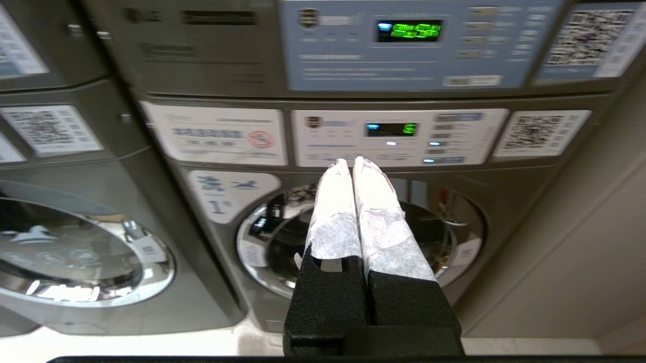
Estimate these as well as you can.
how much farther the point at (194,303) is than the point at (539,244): 25.9cm
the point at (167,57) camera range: 37.5cm
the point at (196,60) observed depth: 37.4cm
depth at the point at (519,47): 35.9cm
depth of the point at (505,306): 94.2cm
